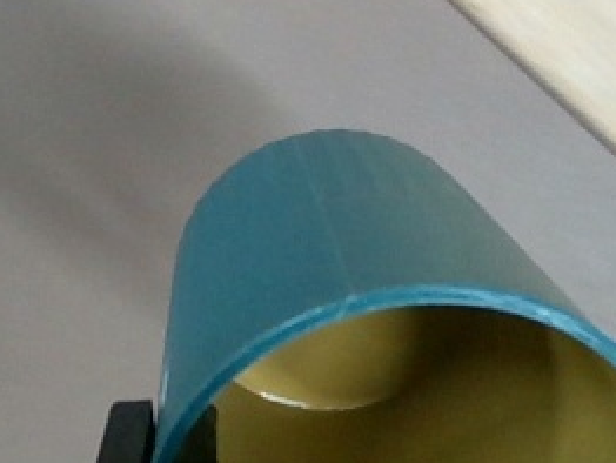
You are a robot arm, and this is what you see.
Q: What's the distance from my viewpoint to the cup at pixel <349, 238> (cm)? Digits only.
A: 15.0
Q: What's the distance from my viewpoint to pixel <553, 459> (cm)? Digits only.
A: 18.2
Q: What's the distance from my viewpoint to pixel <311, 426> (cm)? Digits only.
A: 22.4
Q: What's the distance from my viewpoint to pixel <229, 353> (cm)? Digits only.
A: 13.1
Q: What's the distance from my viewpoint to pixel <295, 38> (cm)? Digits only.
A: 34.9
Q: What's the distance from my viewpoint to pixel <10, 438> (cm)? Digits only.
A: 38.0
